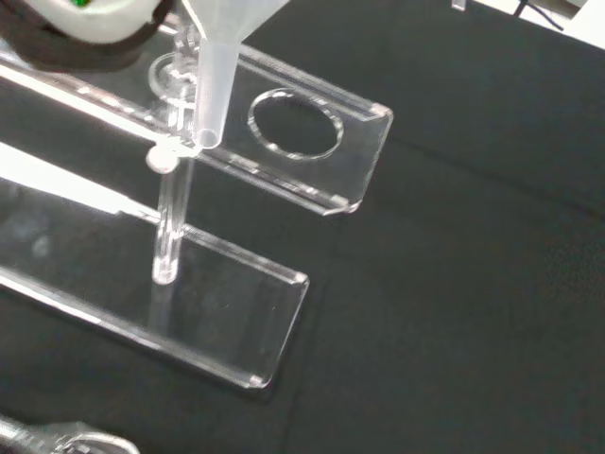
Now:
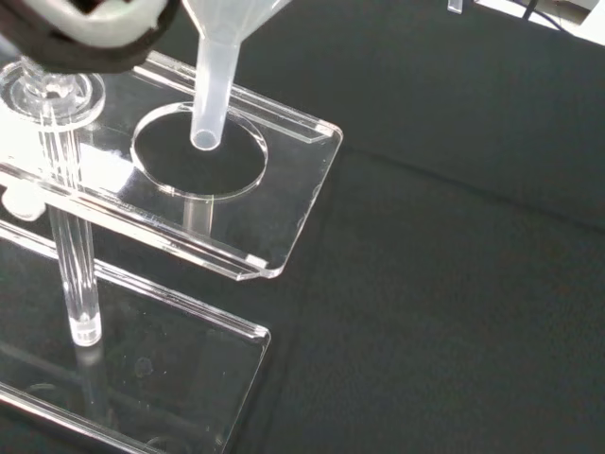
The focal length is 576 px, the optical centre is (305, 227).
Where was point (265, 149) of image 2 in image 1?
[337, 125]
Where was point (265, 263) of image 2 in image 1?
[346, 201]
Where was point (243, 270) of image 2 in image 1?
[329, 207]
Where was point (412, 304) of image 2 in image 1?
[423, 263]
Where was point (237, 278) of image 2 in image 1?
[324, 213]
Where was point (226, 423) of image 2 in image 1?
[275, 347]
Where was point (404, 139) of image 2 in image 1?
[416, 125]
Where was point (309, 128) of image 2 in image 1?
[366, 110]
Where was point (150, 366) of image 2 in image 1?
[214, 301]
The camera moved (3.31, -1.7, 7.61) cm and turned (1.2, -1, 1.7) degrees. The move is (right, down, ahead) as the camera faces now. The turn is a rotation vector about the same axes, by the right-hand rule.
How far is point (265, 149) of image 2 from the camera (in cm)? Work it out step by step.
Same point in image 1: (337, 125)
Lens distortion: small
With the camera's turn undone = (337, 125) rotated by (-1.2, 1, -1.7) degrees = (344, 136)
Shift in x = 344 - 265 = 79 px
Pixels from centre = 344 - 305 = 39 px
Depth = (focal length * move right - pixels from centre * move ahead) / shift = (576 * 3.31 - 39 * 7.61) / 79 = (1906.56 - 296.79) / 79 = 1609.77 / 79 = 20.4 cm
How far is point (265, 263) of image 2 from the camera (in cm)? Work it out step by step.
Same point in image 1: (346, 201)
Lens distortion: small
With the camera's turn undone = (346, 201) rotated by (-1.2, 1, -1.7) degrees = (355, 212)
Shift in x = 355 - 265 = 90 px
Pixels from centre = 355 - 305 = 50 px
Depth = (focal length * move right - pixels from centre * move ahead) / shift = (576 * 3.31 - 50 * 7.61) / 90 = (1906.56 - 380.5) / 90 = 1526.06 / 90 = 17.0 cm
